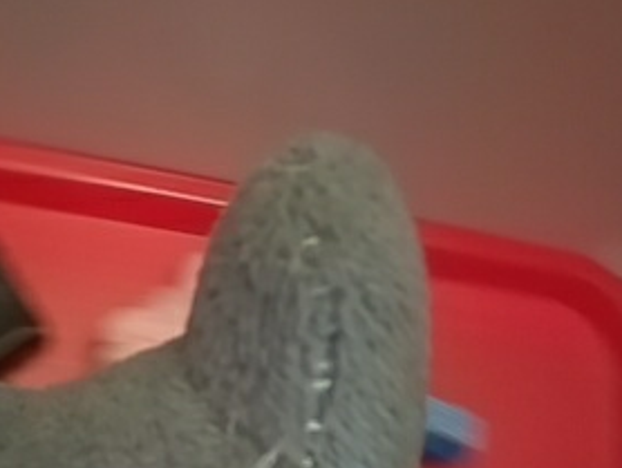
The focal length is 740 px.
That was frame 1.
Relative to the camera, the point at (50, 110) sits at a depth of 279 mm.
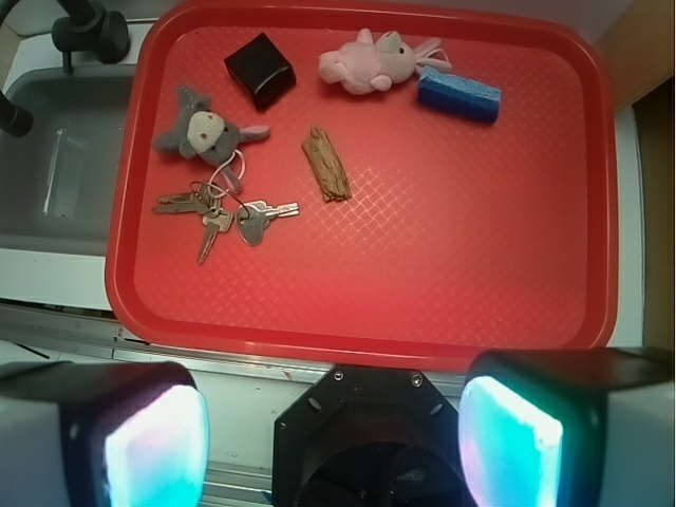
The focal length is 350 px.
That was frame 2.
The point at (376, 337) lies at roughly 287 mm from the camera.
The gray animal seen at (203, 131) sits 266 mm from the camera.
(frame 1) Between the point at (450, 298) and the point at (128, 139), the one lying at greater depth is the point at (450, 298).
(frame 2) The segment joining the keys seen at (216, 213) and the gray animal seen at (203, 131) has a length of 67 mm.
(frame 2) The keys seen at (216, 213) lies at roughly 294 mm from the camera.
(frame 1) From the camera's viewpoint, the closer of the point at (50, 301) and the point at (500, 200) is the point at (50, 301).
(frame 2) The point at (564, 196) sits 297 mm from the camera.
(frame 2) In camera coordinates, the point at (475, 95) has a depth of 281 mm.
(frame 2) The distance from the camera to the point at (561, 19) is 295 mm.
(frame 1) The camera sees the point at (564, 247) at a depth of 369 mm.
